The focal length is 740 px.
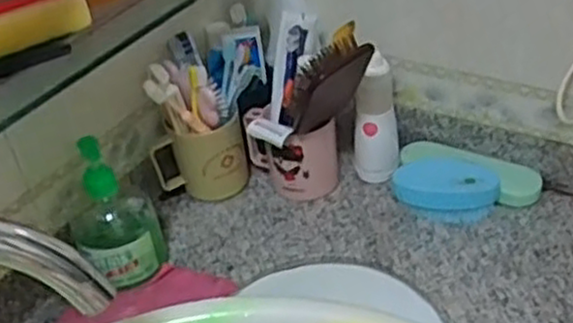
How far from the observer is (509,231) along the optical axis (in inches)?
31.57

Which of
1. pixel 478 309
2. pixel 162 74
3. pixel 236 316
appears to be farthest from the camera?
pixel 162 74

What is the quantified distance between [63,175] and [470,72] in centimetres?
45.3

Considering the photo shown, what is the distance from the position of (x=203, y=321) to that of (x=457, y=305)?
12.07 inches

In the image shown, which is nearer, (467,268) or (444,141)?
(467,268)

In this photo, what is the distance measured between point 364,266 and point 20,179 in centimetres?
35.6

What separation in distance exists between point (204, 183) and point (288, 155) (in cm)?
11.2

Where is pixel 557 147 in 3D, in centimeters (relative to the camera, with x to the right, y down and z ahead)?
(30.7, -1.6, 81.9)

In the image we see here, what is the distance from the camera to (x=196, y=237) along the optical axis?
85.0cm

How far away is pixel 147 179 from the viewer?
87.4 centimetres

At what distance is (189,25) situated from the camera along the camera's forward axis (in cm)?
88.2

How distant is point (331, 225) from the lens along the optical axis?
0.843 meters

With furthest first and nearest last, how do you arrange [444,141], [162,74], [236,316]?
[444,141] → [162,74] → [236,316]

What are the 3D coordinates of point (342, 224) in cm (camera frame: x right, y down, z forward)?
(6.4, 7.2, 84.2)

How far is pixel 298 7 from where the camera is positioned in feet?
2.830

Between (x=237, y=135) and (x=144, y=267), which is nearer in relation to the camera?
(x=144, y=267)

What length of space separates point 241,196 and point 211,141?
0.308 ft

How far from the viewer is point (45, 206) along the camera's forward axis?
769 mm

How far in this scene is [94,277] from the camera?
0.414 metres

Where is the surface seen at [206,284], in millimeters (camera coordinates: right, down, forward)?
(-84, 129, 782)

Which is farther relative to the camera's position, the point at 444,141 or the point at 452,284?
the point at 444,141

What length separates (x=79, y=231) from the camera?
78.2cm

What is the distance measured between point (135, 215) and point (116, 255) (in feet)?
0.156
